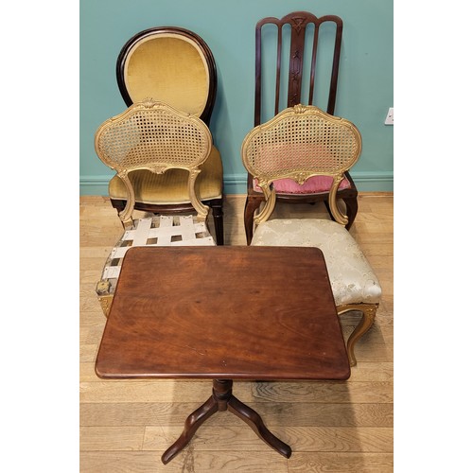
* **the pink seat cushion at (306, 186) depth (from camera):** 2.66 m
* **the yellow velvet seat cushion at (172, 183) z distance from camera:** 2.66 m
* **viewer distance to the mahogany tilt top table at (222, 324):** 1.86 m
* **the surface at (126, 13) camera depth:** 2.70 m
